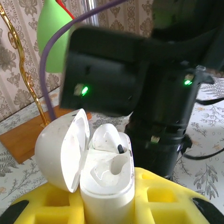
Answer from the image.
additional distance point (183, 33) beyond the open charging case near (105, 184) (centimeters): 7.4
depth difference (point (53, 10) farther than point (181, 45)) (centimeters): 16.4
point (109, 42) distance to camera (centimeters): 12.5
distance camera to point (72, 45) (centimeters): 12.1
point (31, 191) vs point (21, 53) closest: point (31, 191)
